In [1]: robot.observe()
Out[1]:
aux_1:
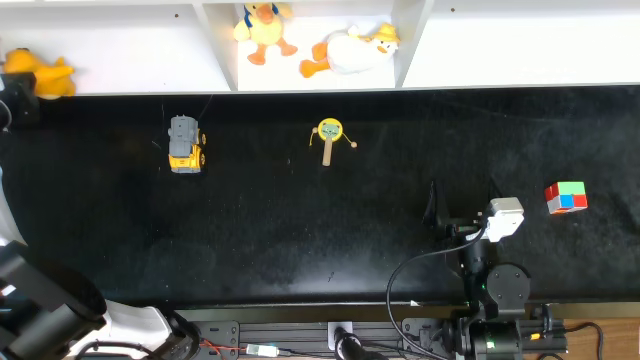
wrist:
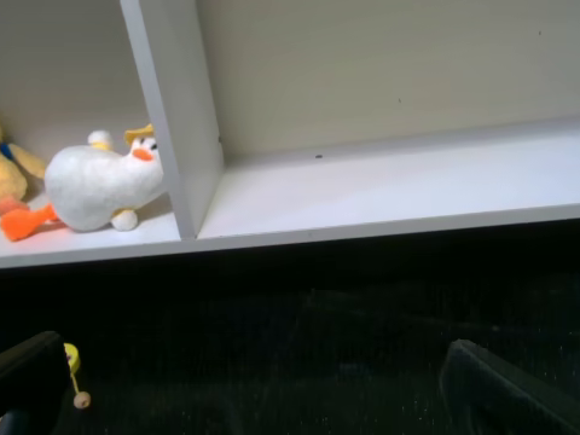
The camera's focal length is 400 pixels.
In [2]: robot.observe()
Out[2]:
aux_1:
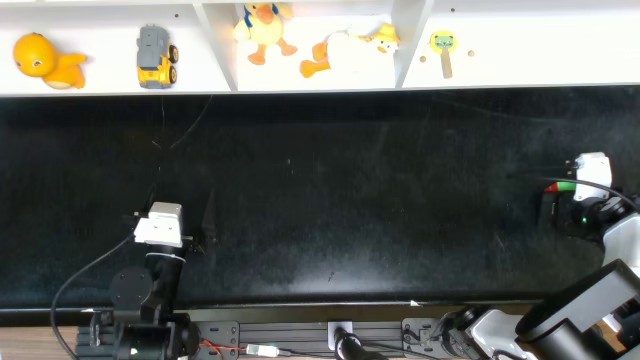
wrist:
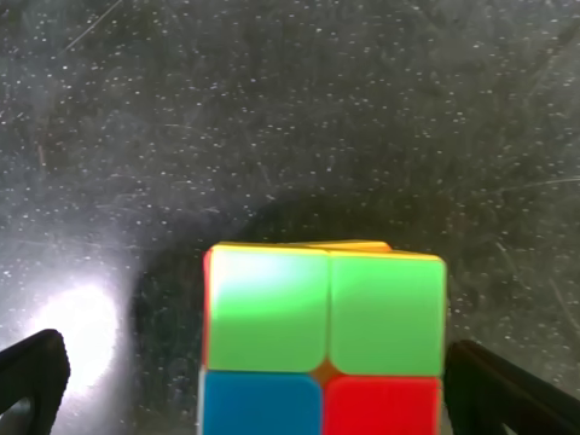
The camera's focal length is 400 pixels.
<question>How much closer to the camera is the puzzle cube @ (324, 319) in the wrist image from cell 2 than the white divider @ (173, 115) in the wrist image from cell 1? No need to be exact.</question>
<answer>21 cm.</answer>
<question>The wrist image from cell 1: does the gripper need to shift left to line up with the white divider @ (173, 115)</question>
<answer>Yes.</answer>
